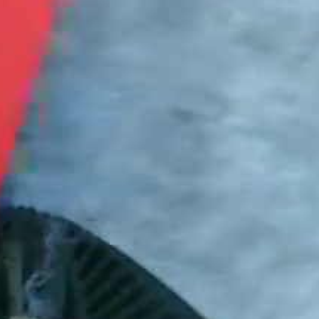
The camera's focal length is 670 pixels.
[request] Say the depth of the surface at (288, 188).
[A] 13.4 cm
[B] 6.9 cm
[C] 26.1 cm
[D] 50.6 cm
[reply] [A]
[request] Estimate depth: the surface at (218, 278).
[A] 2.2 cm
[B] 13.8 cm
[C] 4.1 cm
[D] 7.5 cm
[reply] [B]
[request] Estimate the distance between the camera and the surface at (204, 42).
[A] 6.1 cm
[B] 12.5 cm
[reply] [B]
[request] The surface at (31, 31): more than 20 cm from the lens or not?
[A] No
[B] Yes
[reply] [A]
[request] distance between the surface at (68, 294) and the surface at (220, 83)?
[A] 4.7 cm
[B] 35.7 cm
[C] 9.3 cm
[D] 18.2 cm
[reply] [A]
[request] Give the depth of the surface at (220, 83) relative to the camera.
[A] 12.7 cm
[B] 19.0 cm
[reply] [A]
[request] Depth to the surface at (68, 294), please.
[A] 25.2 cm
[B] 16.6 cm
[C] 11.0 cm
[D] 7.2 cm
[reply] [C]
